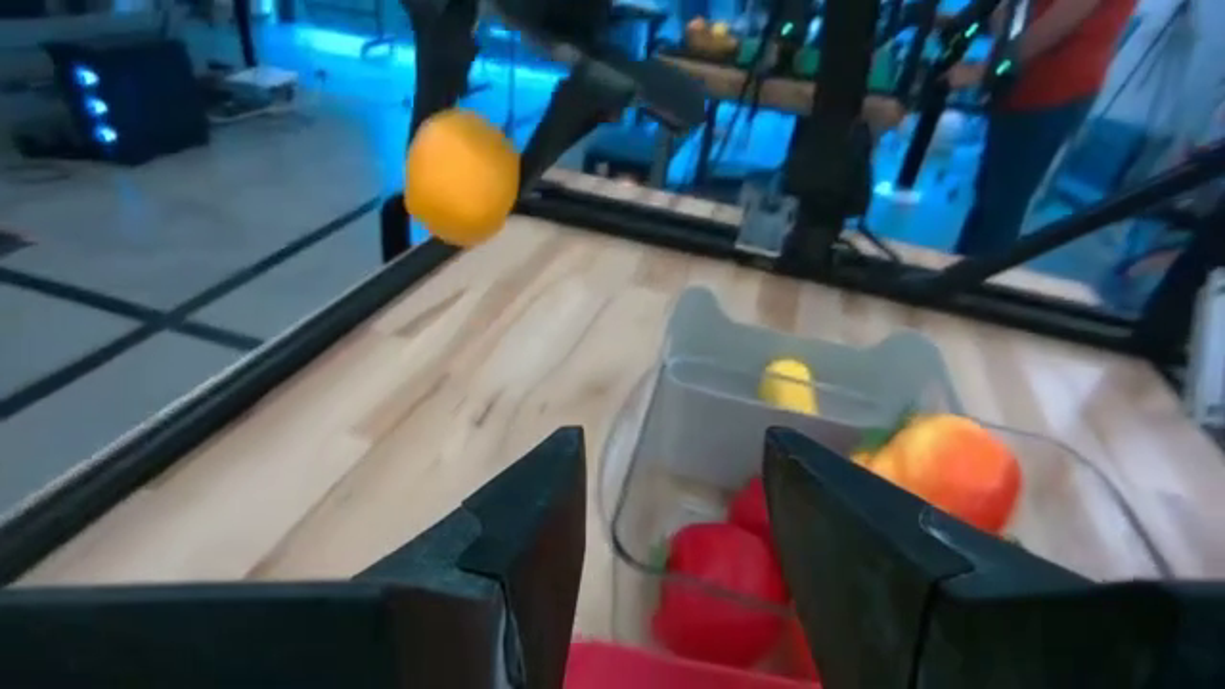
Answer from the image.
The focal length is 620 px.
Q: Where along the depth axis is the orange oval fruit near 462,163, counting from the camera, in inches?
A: 10.6
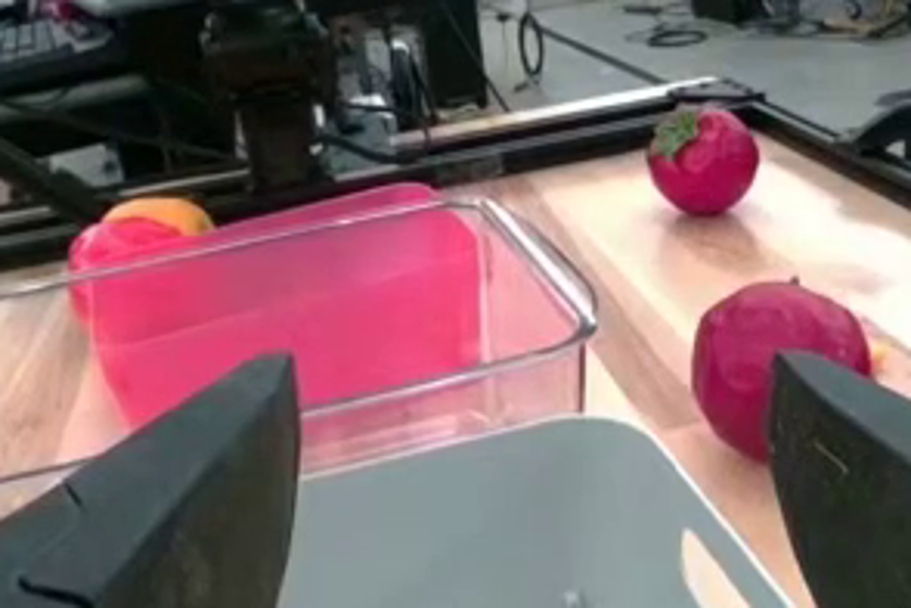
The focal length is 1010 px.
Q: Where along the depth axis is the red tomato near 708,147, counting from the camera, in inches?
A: 24.0
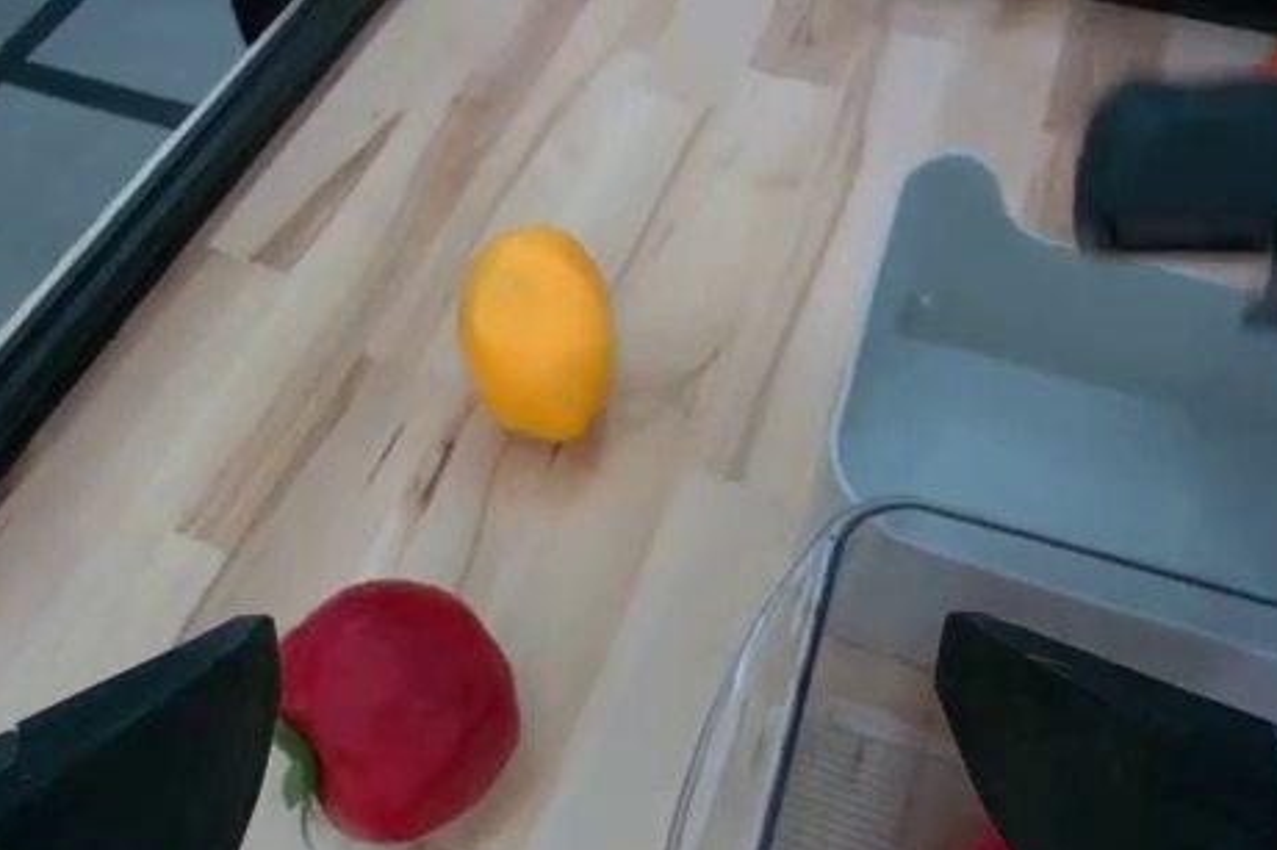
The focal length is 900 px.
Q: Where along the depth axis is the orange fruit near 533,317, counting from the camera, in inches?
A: 11.3
